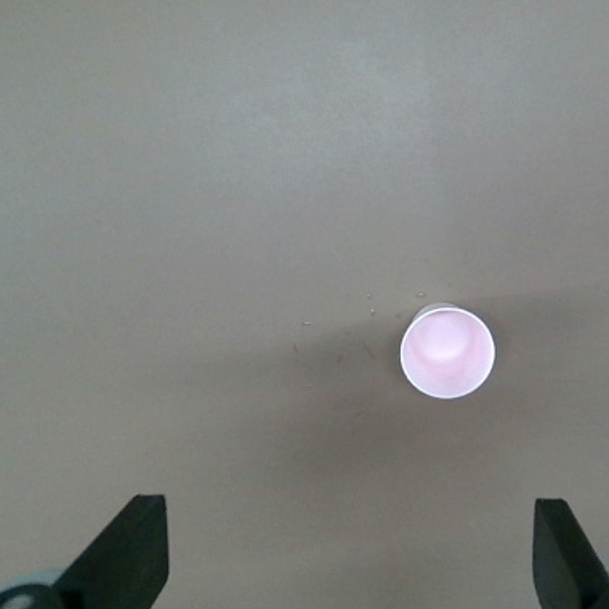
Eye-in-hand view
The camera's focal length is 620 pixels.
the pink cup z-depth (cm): 58.6
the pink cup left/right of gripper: right
